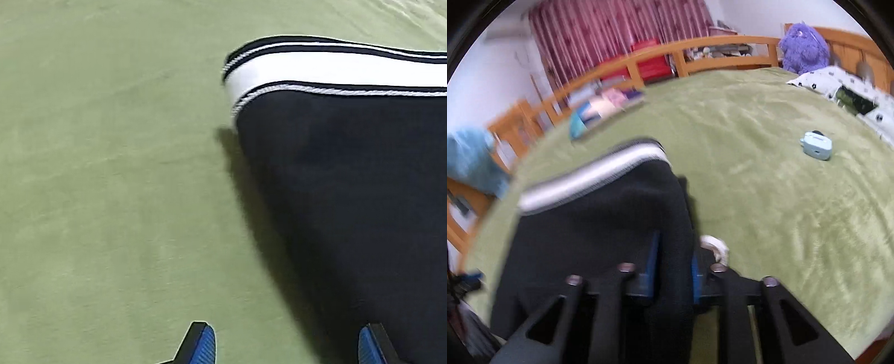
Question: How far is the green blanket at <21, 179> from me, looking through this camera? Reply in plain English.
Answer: I'd say 10.2 inches.

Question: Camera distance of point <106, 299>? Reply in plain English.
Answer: Approximately 7.7 inches.

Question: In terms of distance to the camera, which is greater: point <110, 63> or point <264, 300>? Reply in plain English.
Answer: Looks like point <110, 63>.

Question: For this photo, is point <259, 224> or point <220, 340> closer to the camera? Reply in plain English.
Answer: It looks like point <220, 340> is nearer.

